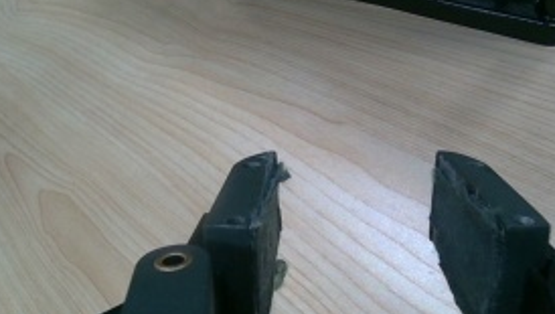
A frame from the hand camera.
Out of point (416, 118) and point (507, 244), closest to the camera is point (507, 244).
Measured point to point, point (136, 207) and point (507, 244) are 22 centimetres apart.
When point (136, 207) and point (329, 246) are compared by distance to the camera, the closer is point (329, 246).
